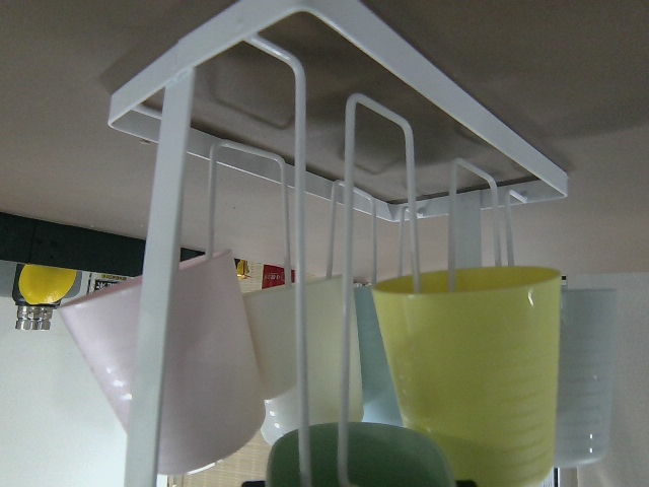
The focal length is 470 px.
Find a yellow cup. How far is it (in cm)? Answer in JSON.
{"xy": [472, 350], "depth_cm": 16.8}
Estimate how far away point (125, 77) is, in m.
0.20
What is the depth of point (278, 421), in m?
0.23
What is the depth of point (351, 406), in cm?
24.2
